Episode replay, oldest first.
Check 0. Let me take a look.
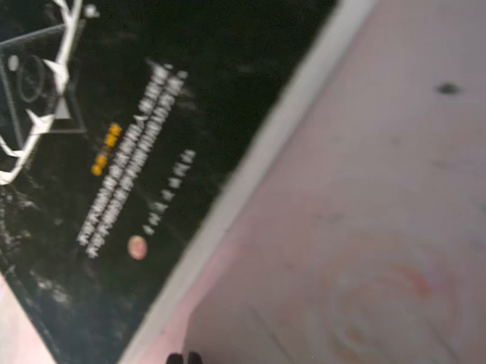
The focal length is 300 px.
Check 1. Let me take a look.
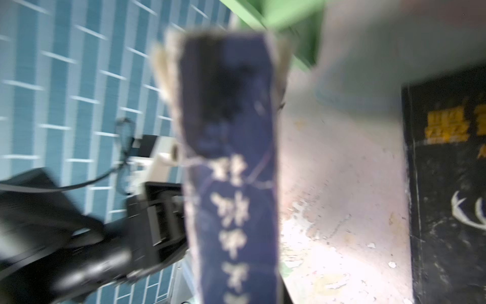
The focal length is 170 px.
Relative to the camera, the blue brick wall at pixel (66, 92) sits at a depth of 34.7 centimetres.
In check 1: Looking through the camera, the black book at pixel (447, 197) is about 16.0 centimetres away.
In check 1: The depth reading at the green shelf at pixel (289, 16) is 17.3 centimetres.
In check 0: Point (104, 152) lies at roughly 9.1 centimetres from the camera.
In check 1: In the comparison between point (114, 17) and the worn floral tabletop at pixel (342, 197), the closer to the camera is the worn floral tabletop at pixel (342, 197).
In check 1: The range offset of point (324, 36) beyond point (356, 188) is 4.7 centimetres.
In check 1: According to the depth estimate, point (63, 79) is 34.1 centimetres from the camera.
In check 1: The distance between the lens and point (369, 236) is 21.4 centimetres.
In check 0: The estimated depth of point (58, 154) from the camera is 9.8 centimetres.
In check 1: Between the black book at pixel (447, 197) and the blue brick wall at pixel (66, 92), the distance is 60.8 centimetres.
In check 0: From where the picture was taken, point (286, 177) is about 8.9 centimetres away.
